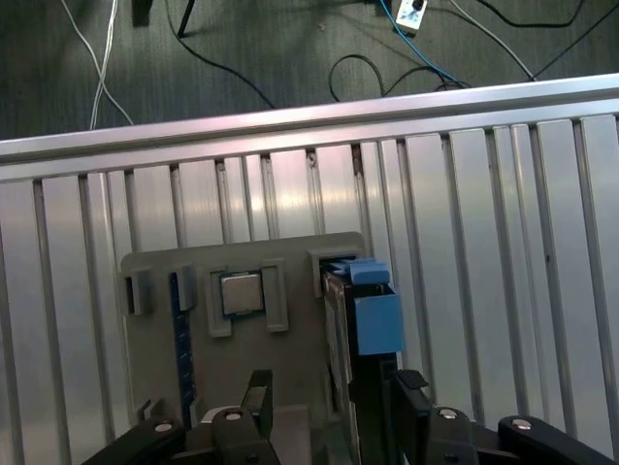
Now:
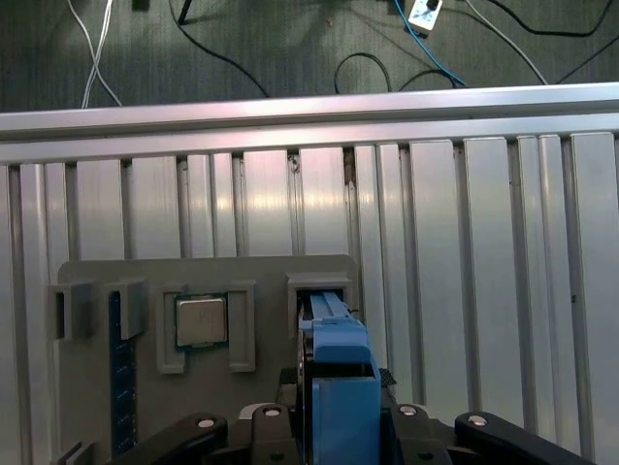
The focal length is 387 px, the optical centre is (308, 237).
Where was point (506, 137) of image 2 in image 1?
[484, 128]
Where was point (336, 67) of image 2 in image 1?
[330, 69]
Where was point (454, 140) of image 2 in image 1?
[441, 133]
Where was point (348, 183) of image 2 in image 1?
[357, 174]
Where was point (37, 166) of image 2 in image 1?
[101, 174]
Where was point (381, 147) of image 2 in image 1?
[382, 142]
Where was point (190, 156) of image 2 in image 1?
[226, 159]
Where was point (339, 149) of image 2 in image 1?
[348, 146]
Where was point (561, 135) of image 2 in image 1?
[529, 124]
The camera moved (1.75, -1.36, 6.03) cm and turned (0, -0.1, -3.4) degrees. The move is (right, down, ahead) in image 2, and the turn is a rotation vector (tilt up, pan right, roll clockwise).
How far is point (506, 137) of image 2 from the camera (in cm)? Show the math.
Match in image 1: (484, 128)
Lens distortion: small
With the camera's turn undone = (484, 128) rotated by (0, 0.1, 3.4) degrees = (491, 139)
Parallax in x = 491 - 506 = -15 px
Pixels from centre = 491 - 308 = 183 px
Depth = (focal length * move right - pixels from centre * move ahead) / parallax = (387 * 1.75 - 183 * 6.03) / (-15) = (677.25 - 1103.49) / (-15) = -426.24 / (-15) = 28.4 cm
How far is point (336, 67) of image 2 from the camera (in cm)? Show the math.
Match in image 1: (330, 69)
Lens distortion: small
With the camera's turn undone = (330, 69) rotated by (0, 0.1, 3.4) degrees = (341, 71)
Parallax in x = 341 - 336 = 5 px, too small to triangulate
Depth by eye ~ 111.8 cm
